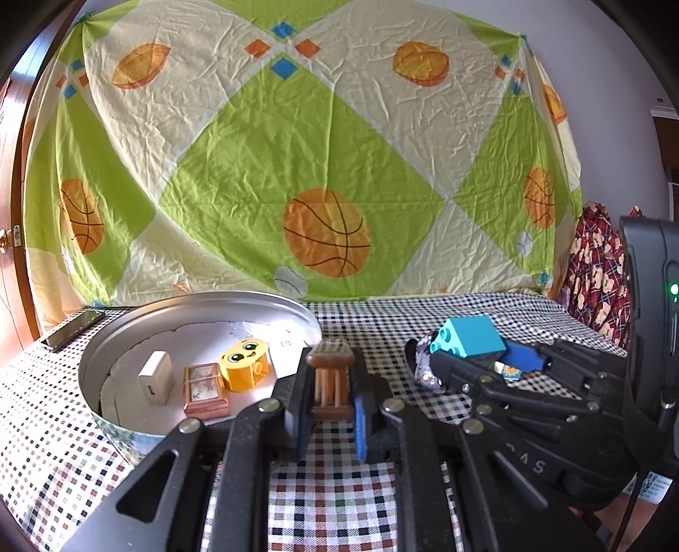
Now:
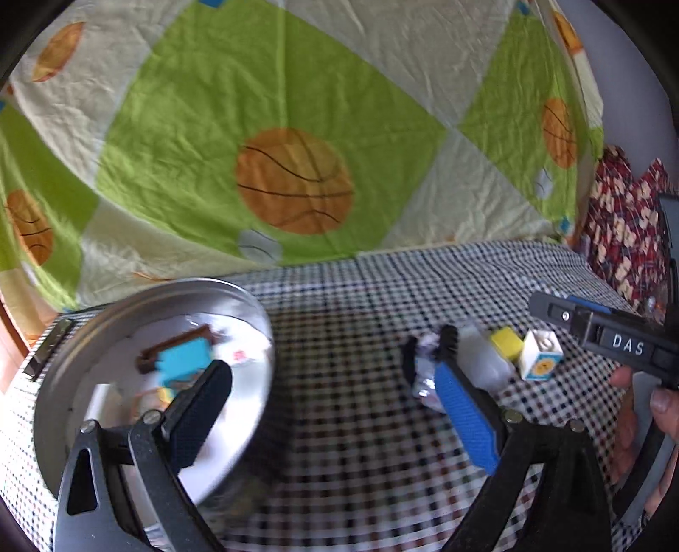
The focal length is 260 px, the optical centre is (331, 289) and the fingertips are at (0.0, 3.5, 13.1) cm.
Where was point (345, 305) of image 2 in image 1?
[359, 329]
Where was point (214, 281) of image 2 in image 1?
[265, 295]
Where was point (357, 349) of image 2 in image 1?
[370, 355]
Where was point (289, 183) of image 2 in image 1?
[323, 233]
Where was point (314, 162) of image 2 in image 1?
[344, 219]
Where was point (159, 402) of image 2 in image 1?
[213, 371]
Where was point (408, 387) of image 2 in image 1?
[410, 375]
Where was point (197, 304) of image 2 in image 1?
[243, 314]
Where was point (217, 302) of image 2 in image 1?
[262, 314]
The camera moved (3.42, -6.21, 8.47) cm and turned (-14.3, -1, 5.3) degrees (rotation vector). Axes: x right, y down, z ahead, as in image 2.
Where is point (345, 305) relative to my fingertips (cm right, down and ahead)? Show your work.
Same point in image 1: (359, 329)
Lens distortion: small
Without the rotation = (359, 329) rotated by (14.3, 1, -5.3) degrees = (364, 261)
Shift in y = 261 - 305 = -44 px
Pixels from centre = 261 - 289 = -28 px
Depth = (focal length × move down - pixels from centre × move ahead) / shift = (260 × (-6.21) - (-28) × 8.47) / (-44) = (-1614.6 - (-237.16)) / (-44) = -1377.44 / (-44) = 31.3 cm
Right of the camera = (x - centre x) × depth / focal length = (345 - 331) × 31.3 / 260 = 1.7 cm
Down from the camera = (y - centre y) × depth / focal length = (305 - 289) × 31.3 / 260 = 1.9 cm
From the fingertips = (right, down, depth) - fingertips = (1.7, 1.9, 31.3) - (0.0, 3.5, 13.1) = (1.7, -1.6, 18.2) cm
Is that point where the fingertips would close? no
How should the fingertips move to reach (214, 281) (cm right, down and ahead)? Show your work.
Same point in image 1: (265, 295)
Lens distortion: too large to triangulate
Estimated depth ≈ 25.3 cm
Right of the camera ≈ -12.3 cm
Down from the camera ≈ -0.9 cm
From the fingertips = (right, down, depth) - fingertips = (-12.3, -0.9, 25.3) - (0.0, 3.5, 13.1) = (-12.3, -4.4, 12.2) cm
Is that point where the fingertips would close? no
